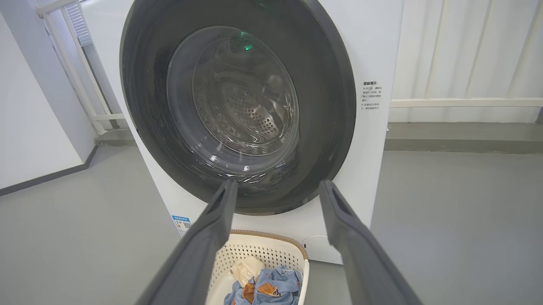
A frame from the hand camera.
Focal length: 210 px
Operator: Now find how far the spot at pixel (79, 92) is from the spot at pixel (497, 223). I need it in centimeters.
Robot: The 3D distance between the spot at pixel (497, 223) and the spot at pixel (79, 92) comes to 210.1 cm.
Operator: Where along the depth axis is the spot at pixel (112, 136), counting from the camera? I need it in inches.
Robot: The estimated depth of the spot at pixel (112, 136) from the camera is 57.5 in.
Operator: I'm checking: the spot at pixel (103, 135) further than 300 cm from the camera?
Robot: No.
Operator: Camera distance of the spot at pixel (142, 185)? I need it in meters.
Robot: The spot at pixel (142, 185) has a depth from the camera of 1.032 m.
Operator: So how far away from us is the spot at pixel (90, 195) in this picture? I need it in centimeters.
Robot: From the lens, the spot at pixel (90, 195) is about 100.6 cm away.
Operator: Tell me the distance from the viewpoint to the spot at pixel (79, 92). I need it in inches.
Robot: The distance between the lens and the spot at pixel (79, 92) is 51.1 in.
